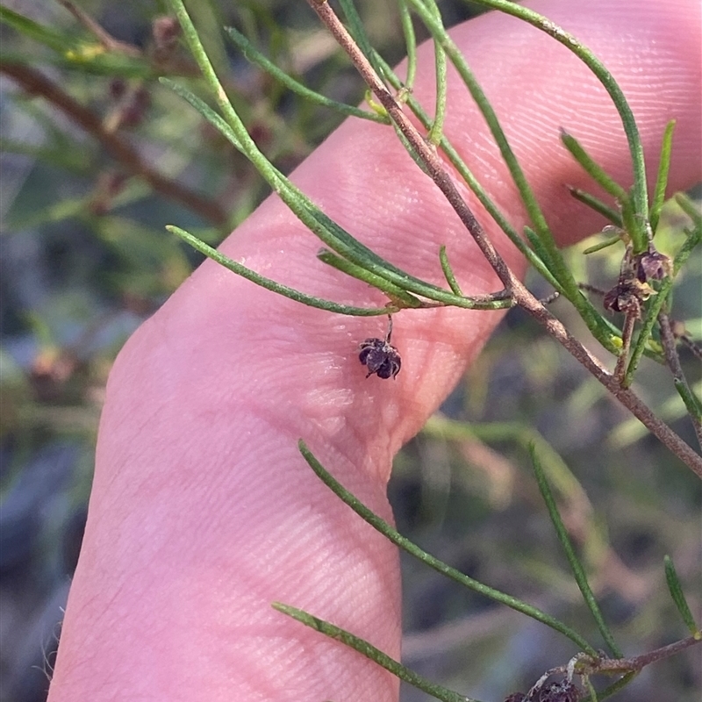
In terms of distance from the camera, by what margin does point (148, 348) exceed the narrow green leaf at (437, 562)? I need it in metres.
About 0.025 m further away.

The small dark seed capsule at (381, 356) — depth? I need it in metres.
Roughly 0.086 m.

Give me the range from the camera to point (370, 475). I need it in metres.
The depth is 0.096 m.

What distance separates the narrow green leaf at (437, 562) from point (148, 348)? I need it in metres.
It comes to 0.036 m.

